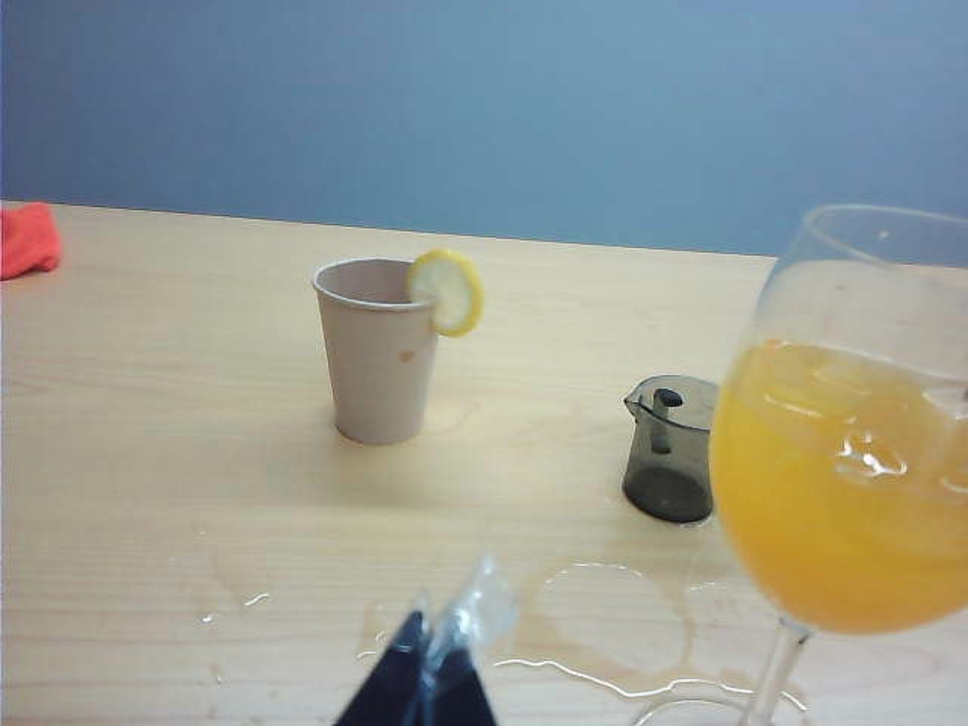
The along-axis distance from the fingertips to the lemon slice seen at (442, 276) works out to 0.272 m.
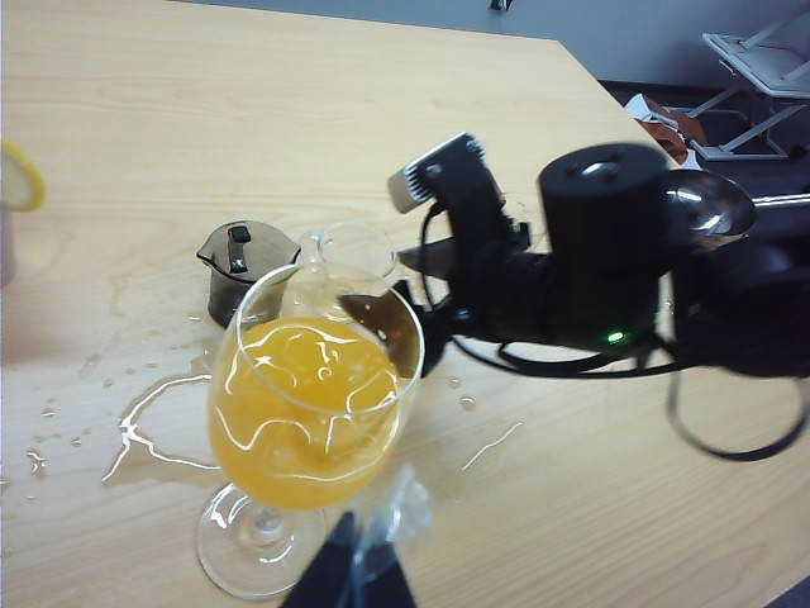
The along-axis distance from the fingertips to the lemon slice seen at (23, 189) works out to 0.246 m.
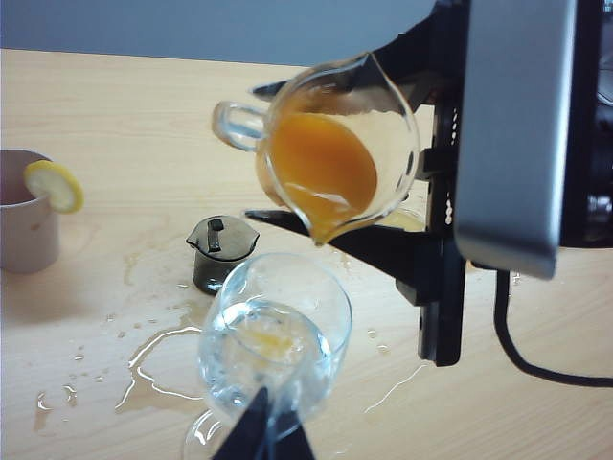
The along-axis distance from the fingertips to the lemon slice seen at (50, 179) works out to 0.252 m.
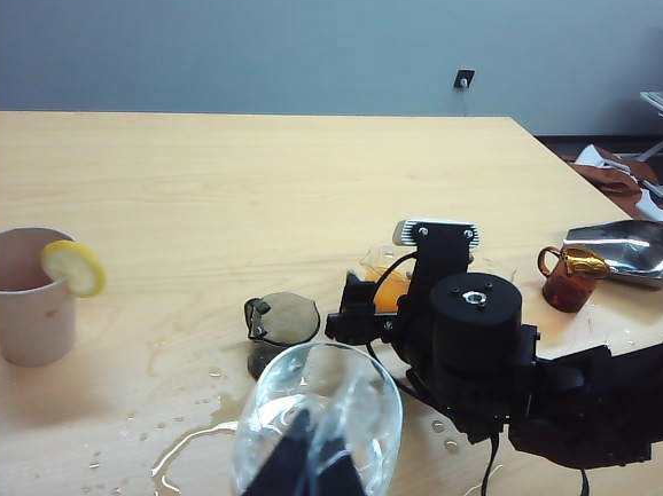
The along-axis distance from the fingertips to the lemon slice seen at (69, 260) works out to 0.245 m.
